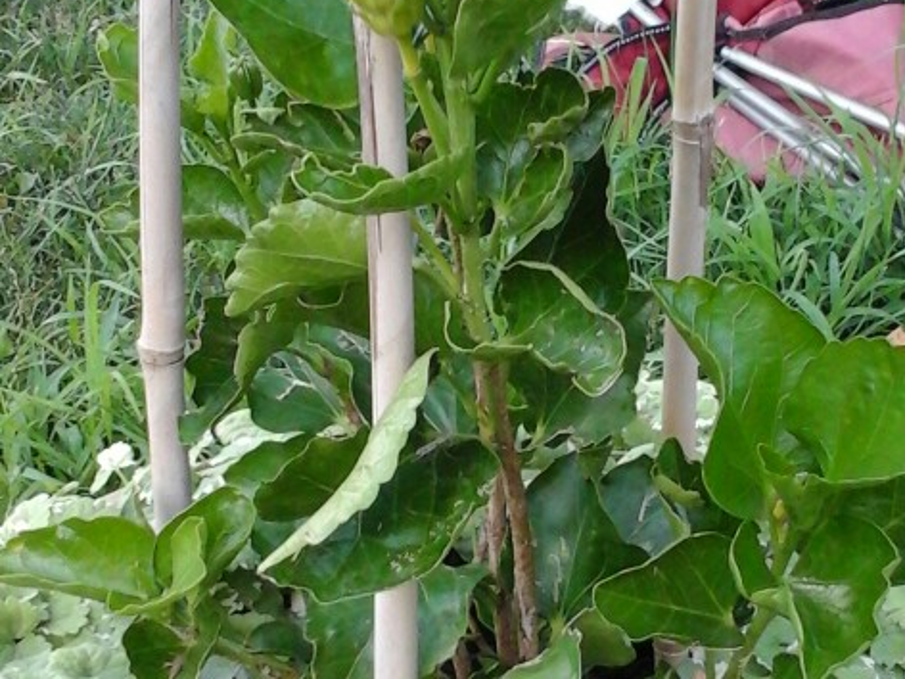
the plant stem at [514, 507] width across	9 millimetres.
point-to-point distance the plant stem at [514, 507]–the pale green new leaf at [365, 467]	199 millimetres.
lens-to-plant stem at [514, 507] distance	1065 millimetres.
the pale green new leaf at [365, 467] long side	107 millimetres.
